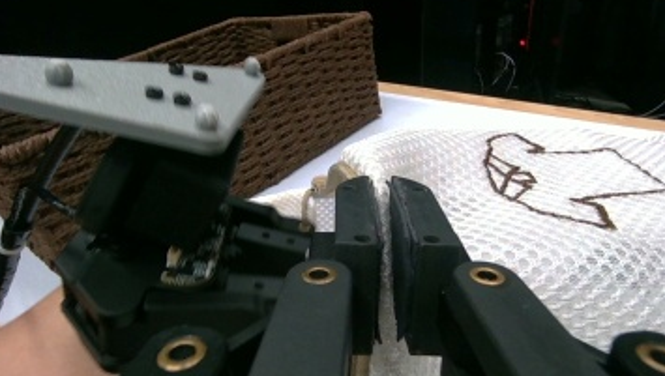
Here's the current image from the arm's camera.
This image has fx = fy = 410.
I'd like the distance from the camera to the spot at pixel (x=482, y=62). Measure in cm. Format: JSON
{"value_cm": 178.4}

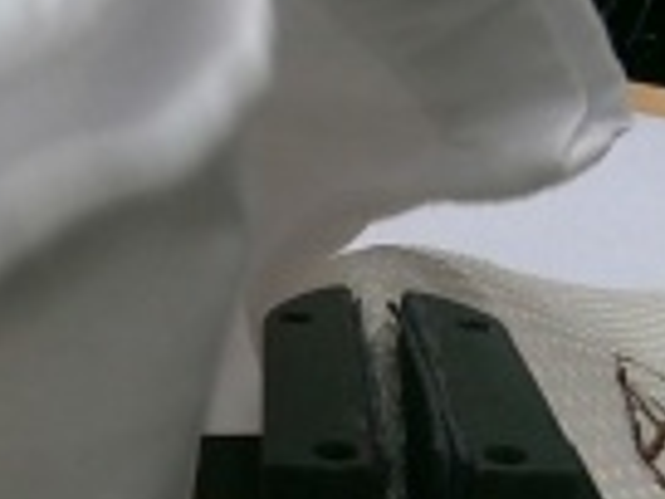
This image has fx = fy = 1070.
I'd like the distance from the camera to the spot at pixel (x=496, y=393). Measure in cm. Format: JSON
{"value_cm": 8.8}

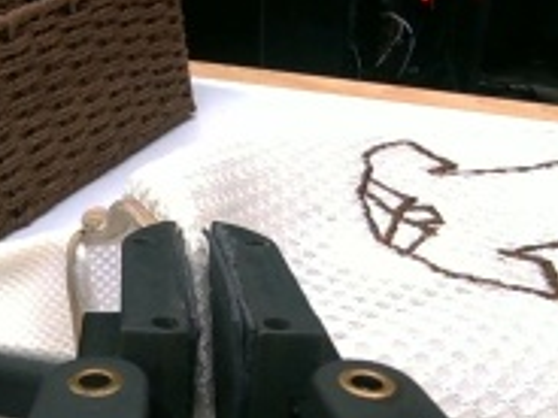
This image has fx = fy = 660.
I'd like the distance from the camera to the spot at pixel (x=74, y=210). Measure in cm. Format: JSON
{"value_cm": 40.1}

